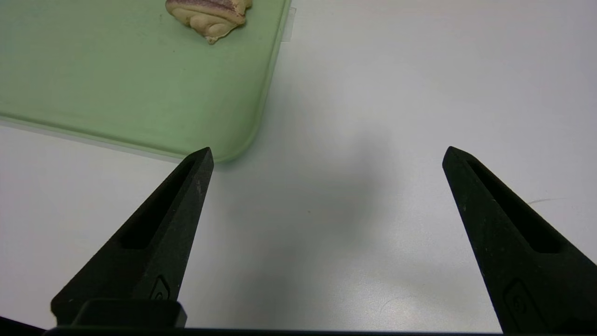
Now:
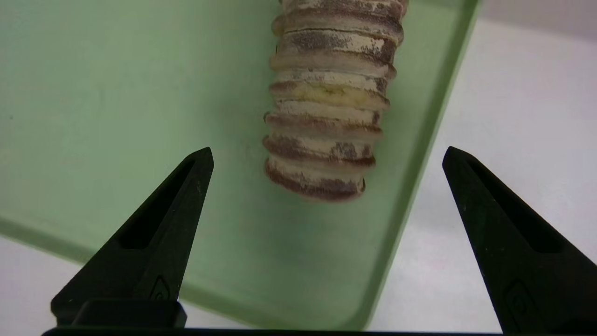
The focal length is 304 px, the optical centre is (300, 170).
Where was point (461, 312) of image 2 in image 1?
[339, 125]
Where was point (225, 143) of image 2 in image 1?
[143, 14]
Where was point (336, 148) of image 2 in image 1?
out of view
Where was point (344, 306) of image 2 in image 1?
[239, 133]
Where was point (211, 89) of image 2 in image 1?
out of view
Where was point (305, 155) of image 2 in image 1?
out of view
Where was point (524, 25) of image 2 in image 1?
out of view
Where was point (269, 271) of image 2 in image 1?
[174, 111]
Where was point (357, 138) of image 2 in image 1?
out of view
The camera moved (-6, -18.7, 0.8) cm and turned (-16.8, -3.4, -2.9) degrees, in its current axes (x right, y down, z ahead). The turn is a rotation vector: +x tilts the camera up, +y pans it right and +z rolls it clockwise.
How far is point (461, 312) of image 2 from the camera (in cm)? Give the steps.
Match in image 1: (339, 125)
Lens distortion: small
With the camera's turn undone = (339, 125) rotated by (16.8, 3.4, 2.9) degrees = (367, 29)
Disparity in y = 29 − 312 = -283 px
Pixels from centre = 29 − 170 = -141 px
Depth = (focal length × move down − pixels from centre × move ahead) / disparity = (304 × (-18.7) − (-141) × 0.8) / (-283) = (-5684.8 − (-112.8)) / (-283) = -5572 / (-283) = 19.7 cm
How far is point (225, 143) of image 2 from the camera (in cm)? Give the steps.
Match in image 1: (143, 14)
Lens distortion: small
With the camera's turn undone = (143, 14) rotated by (16.8, 3.4, 2.9) degrees = (144, -125)
Disparity in y = -125 − 143 = -268 px
Pixels from centre = -125 − 170 = -295 px
Depth = (focal length × move down − pixels from centre × move ahead) / disparity = (304 × (-18.7) − (-295) × 0.8) / (-268) = (-5684.8 − (-236)) / (-268) = -5448.8 / (-268) = 20.3 cm
